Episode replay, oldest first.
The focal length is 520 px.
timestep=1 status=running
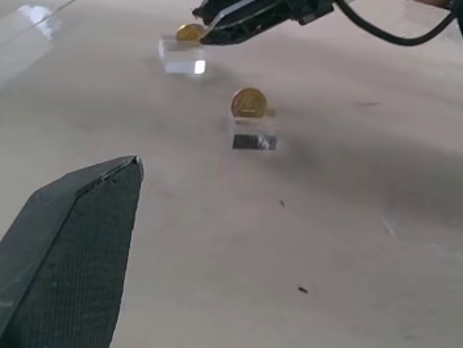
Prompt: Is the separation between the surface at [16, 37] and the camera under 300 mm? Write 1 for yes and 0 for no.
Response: 0

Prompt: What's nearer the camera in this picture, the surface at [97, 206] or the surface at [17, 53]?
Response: the surface at [97, 206]

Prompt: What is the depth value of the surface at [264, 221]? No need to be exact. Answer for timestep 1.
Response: 273 mm

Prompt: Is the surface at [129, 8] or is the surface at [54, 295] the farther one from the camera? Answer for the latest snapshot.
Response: the surface at [129, 8]

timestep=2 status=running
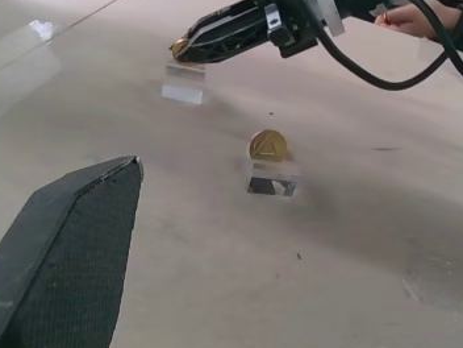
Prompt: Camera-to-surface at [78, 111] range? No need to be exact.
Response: 345 mm

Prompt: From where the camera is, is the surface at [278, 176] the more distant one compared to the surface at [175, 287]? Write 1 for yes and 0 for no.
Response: 1

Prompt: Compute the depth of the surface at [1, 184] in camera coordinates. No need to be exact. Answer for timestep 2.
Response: 279 mm

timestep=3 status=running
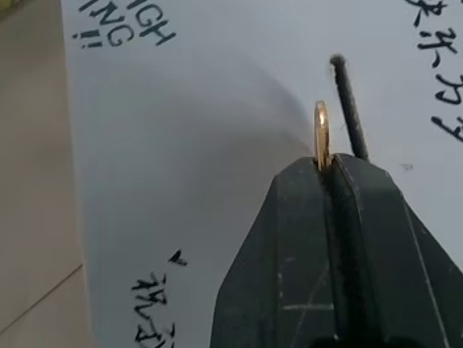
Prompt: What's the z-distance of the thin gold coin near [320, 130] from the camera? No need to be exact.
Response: 108 mm

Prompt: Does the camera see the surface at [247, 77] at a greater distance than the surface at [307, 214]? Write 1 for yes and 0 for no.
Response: 1

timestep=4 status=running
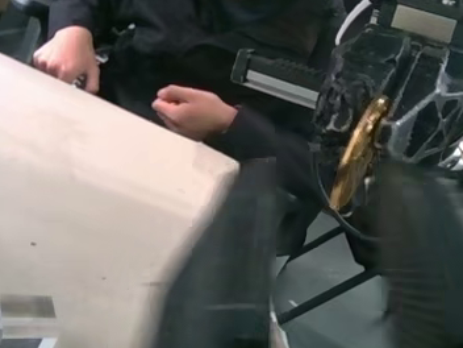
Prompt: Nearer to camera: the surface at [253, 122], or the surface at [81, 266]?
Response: the surface at [81, 266]

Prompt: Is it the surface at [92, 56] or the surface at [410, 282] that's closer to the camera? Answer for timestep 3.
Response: the surface at [410, 282]

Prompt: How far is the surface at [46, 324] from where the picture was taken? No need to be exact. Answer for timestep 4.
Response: 301 mm

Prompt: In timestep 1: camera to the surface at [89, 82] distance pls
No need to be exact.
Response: 358 mm

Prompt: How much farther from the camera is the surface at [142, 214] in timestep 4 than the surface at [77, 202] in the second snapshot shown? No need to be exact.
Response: 388 mm

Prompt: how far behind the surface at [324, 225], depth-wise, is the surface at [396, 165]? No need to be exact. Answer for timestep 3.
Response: 38 mm

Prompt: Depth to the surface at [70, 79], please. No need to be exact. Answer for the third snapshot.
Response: 115 mm

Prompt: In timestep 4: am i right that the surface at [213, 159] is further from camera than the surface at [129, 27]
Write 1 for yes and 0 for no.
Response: 0

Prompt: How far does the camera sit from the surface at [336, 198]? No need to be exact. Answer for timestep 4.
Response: 124 mm

